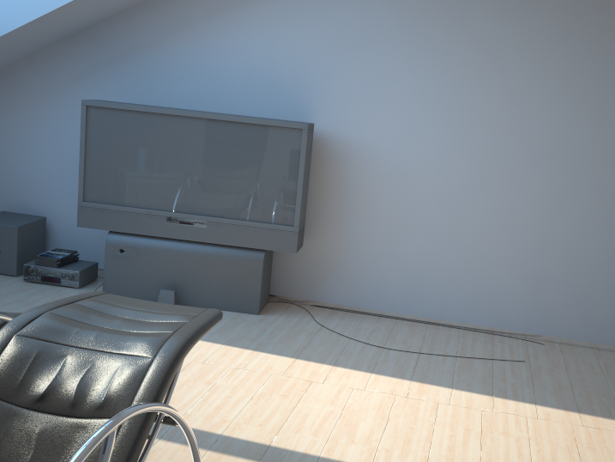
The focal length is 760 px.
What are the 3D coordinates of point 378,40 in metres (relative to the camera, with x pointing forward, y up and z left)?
(5.67, 1.41, -0.53)

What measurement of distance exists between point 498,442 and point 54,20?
14.1ft

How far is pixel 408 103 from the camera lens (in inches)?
224

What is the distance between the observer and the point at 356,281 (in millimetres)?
5994

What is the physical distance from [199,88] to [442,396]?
10.2 feet

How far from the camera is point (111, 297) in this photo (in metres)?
3.42

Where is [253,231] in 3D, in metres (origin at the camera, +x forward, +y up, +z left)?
(5.67, 0.00, 0.40)

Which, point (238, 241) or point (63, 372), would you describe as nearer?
point (63, 372)

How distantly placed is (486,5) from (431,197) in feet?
4.73

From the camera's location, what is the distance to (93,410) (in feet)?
8.67

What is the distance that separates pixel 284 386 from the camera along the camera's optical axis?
4.39 m

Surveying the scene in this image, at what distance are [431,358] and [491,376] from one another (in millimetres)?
433

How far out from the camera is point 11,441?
2.60 m

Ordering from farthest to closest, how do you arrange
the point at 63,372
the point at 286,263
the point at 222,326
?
1. the point at 286,263
2. the point at 222,326
3. the point at 63,372

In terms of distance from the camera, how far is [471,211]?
224 inches

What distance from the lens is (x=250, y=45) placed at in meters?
5.91

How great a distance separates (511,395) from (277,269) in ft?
7.49

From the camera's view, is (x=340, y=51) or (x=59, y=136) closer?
(x=340, y=51)

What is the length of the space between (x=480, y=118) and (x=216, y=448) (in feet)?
10.6

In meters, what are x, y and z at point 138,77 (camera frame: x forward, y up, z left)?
(6.16, 1.22, 1.34)

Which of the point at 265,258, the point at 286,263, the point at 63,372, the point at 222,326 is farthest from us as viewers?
the point at 286,263

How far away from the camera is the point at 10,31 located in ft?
18.4

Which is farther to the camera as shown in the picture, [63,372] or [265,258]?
[265,258]
